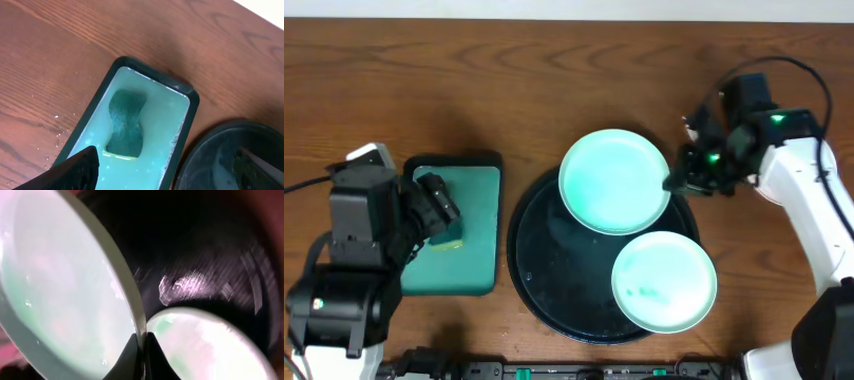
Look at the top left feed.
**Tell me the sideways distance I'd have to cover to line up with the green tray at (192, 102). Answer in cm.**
5.9 right

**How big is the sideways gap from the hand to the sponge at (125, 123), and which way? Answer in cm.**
7.5 left

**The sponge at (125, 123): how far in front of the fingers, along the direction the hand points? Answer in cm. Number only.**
18.7

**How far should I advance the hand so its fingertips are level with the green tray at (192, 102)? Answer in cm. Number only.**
26.2

